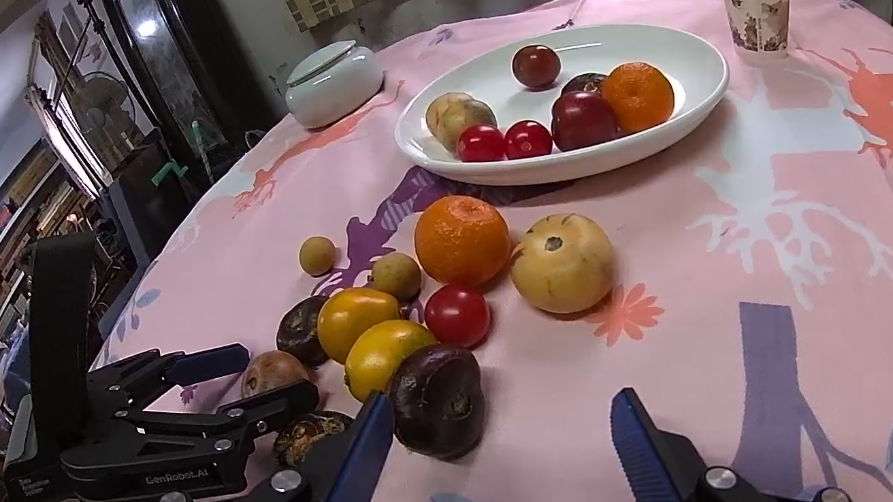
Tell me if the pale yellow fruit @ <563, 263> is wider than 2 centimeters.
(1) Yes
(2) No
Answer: 1
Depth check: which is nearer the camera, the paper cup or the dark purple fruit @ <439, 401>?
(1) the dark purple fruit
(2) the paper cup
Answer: 1
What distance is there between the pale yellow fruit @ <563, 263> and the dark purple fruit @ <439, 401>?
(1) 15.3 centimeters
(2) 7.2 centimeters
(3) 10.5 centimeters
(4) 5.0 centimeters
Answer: 2
